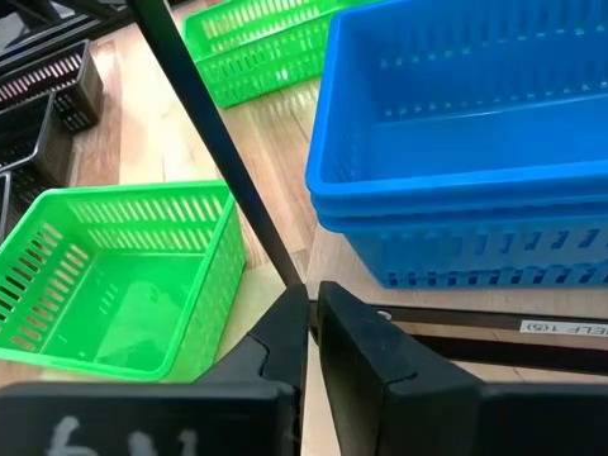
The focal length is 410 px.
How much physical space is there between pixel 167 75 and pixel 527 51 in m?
0.182

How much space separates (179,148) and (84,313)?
6.90 inches

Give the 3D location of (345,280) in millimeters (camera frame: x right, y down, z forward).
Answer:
(19, 24, 190)

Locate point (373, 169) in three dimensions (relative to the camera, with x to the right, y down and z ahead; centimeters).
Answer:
(3.4, -2.9, 20.6)

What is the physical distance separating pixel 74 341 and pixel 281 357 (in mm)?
256

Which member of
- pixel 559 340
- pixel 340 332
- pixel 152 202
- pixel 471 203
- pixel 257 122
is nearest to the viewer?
pixel 340 332

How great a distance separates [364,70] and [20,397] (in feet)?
0.685

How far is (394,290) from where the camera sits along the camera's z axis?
0.590 feet

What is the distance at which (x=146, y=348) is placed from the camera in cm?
24.5

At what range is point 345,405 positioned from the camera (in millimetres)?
77

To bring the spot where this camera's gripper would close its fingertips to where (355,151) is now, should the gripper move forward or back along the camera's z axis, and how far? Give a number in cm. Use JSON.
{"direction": "forward", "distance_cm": 6.5}

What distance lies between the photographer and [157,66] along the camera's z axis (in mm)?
517

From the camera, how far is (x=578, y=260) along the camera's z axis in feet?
0.476

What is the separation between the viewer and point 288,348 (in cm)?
6.6

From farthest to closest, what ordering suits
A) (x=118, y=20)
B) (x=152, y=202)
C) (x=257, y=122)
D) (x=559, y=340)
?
(x=118, y=20) → (x=257, y=122) → (x=152, y=202) → (x=559, y=340)

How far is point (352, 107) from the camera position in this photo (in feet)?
0.588

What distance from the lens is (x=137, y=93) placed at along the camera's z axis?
47.9 cm

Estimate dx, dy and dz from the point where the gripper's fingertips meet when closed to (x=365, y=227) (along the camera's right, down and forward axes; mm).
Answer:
(18, -19, 18)

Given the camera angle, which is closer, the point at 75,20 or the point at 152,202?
the point at 152,202

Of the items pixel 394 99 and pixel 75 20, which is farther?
pixel 75 20

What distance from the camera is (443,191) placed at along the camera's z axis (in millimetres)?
113

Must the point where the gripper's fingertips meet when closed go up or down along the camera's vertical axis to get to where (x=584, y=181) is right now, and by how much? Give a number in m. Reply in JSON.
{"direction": "up", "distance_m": 0.030}

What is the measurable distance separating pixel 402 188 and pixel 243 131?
0.281 metres

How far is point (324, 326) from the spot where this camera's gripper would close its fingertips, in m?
0.021

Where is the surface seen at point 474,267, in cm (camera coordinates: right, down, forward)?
(6.2, 1.5, 15.3)

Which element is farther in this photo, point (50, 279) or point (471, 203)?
point (50, 279)

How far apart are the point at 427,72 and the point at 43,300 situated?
280 millimetres
